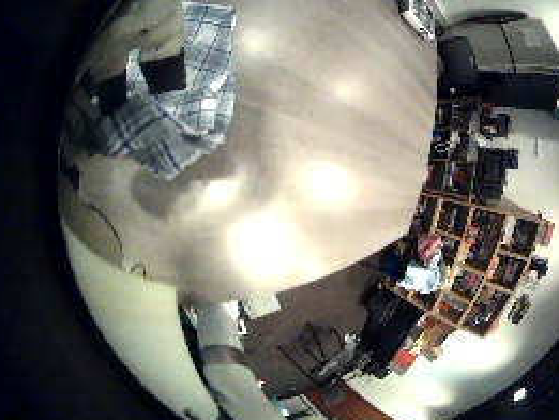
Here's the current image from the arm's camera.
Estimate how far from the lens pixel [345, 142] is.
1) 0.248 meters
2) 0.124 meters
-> 1)
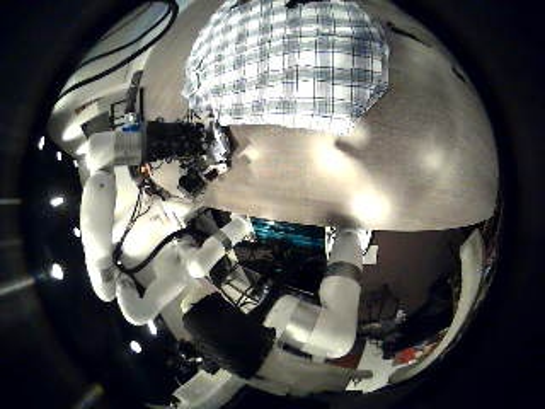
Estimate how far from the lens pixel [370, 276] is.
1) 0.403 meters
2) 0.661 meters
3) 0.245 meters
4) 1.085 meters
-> 4)
